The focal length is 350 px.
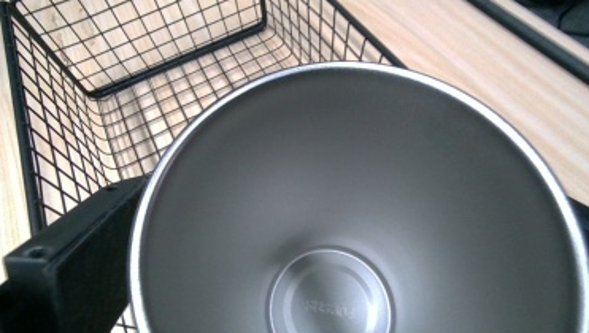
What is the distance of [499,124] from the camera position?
6.8 cm

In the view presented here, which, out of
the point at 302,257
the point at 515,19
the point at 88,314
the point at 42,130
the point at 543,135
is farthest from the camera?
the point at 515,19

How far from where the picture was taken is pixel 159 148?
8.62 inches

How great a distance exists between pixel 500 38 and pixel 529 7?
4.526 ft

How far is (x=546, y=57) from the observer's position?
0.795ft

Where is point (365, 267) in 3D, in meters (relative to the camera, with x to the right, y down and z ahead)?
(0.022, 0.031, 0.108)

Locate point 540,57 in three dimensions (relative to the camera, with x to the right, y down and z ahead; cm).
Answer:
(17.2, -7.6, 24.1)

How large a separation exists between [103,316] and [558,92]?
0.272 metres

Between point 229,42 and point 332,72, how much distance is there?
20.9 cm

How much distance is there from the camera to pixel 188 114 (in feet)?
0.759

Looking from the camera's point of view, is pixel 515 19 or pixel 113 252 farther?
pixel 515 19

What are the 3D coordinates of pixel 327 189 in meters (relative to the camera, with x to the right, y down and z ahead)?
(0.010, 0.007, 0.100)

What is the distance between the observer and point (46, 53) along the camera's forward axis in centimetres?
20.7

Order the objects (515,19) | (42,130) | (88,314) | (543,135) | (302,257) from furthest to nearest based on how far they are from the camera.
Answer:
(515,19) > (42,130) > (543,135) > (302,257) > (88,314)

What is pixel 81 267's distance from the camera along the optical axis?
57mm

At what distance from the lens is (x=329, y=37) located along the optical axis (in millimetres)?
263

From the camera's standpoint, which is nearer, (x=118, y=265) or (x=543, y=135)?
(x=118, y=265)

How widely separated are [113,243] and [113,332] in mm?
130

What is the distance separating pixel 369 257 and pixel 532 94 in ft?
0.630

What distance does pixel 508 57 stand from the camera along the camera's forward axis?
24.2cm

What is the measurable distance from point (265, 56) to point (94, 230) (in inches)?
8.58

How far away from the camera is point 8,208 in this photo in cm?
20.3

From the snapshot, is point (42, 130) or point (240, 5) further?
point (240, 5)
